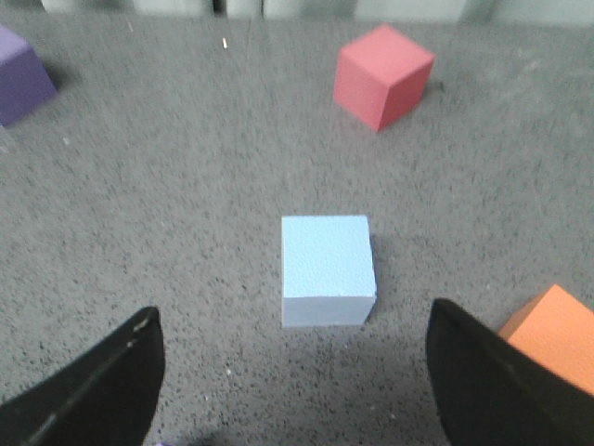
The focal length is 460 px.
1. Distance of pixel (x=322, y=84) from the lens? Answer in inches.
About 18.4 in from the camera.
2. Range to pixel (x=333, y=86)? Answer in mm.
Estimated at 467 mm.
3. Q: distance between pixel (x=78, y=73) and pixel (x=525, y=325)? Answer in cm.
My estimate is 45.3 cm.
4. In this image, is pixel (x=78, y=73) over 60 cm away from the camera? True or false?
False.
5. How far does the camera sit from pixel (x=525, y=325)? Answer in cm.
It's 27.4 cm away.
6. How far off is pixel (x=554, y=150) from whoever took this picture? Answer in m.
Around 0.429 m.
